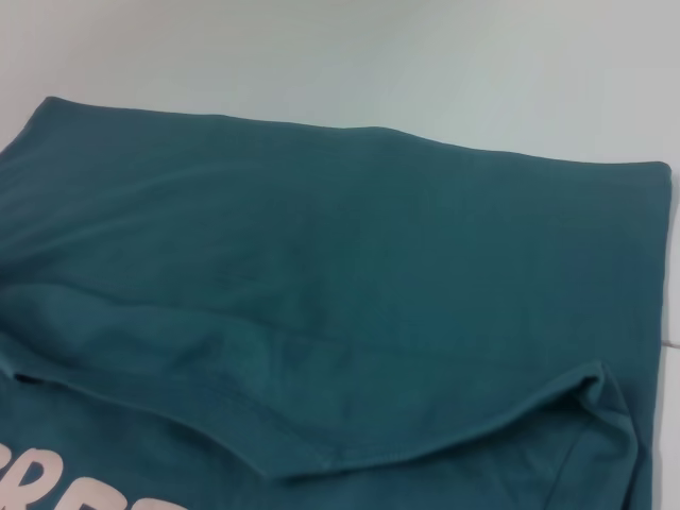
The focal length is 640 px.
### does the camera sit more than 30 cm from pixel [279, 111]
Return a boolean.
true

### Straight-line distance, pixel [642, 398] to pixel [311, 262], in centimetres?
20.2 cm

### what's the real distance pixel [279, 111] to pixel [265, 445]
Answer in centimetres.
30.7 cm

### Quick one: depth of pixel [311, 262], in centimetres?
41.0 cm

